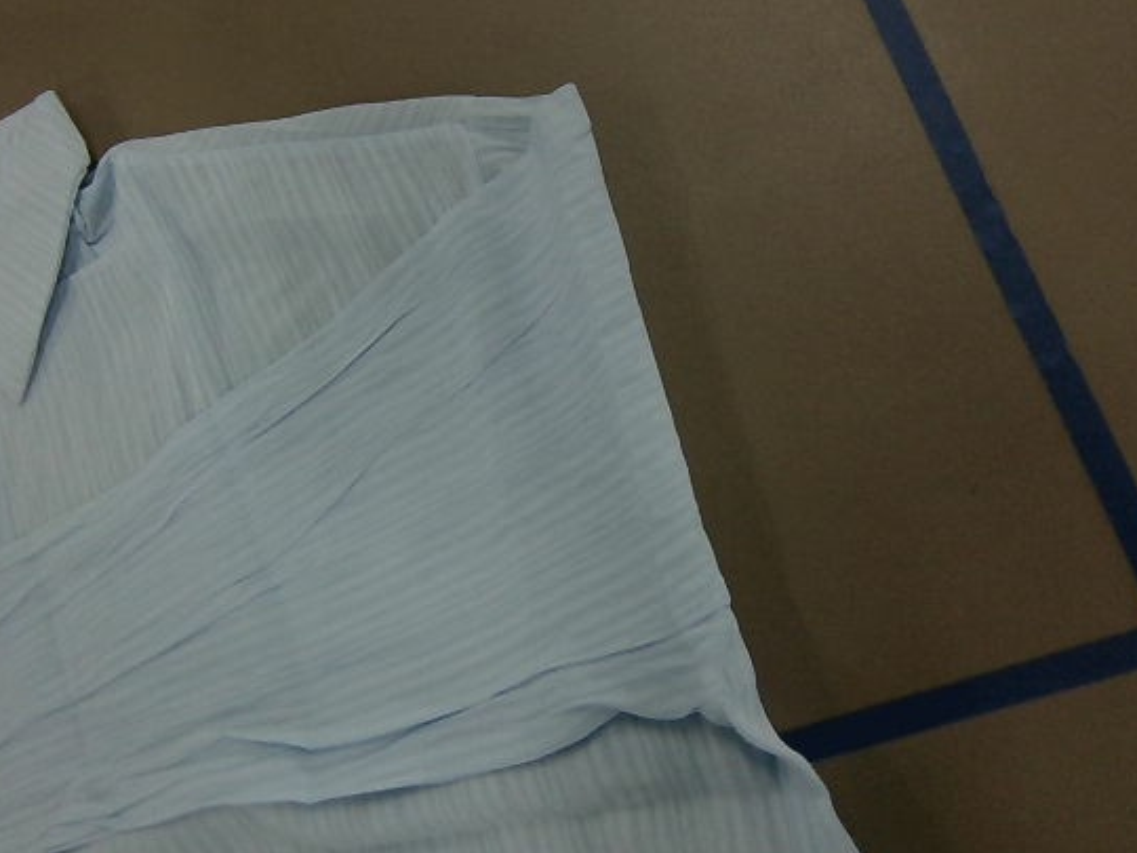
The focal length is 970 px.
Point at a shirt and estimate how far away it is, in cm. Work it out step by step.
Pixel: (321, 388)
Edge pixels: (286, 123), (332, 797)
Size in pixels = sqrt((332 - 286)**2 + (797 - 123)**2) = 676 px
Actual size ~ 23.6 cm
Depth = focal length * actual size / size in pixels = 970 * 23.6 / 676 = 33.9 cm
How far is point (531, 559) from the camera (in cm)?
30.5
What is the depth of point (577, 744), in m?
0.291
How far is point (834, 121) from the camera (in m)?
0.304
